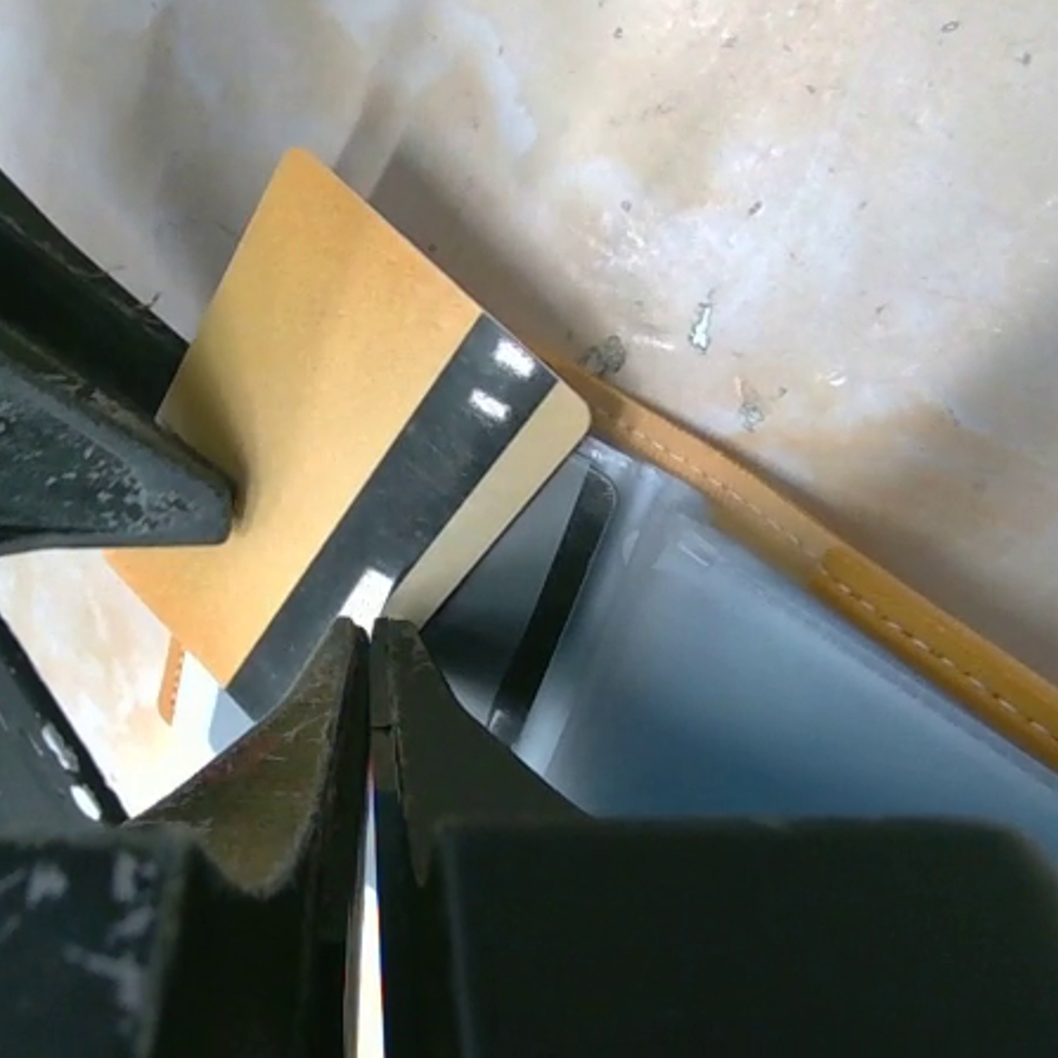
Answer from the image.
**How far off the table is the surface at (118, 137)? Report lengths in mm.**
approximately 0 mm

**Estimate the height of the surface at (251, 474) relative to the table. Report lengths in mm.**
approximately 15 mm

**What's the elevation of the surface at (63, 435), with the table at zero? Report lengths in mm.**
approximately 42 mm

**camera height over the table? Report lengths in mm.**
approximately 113 mm

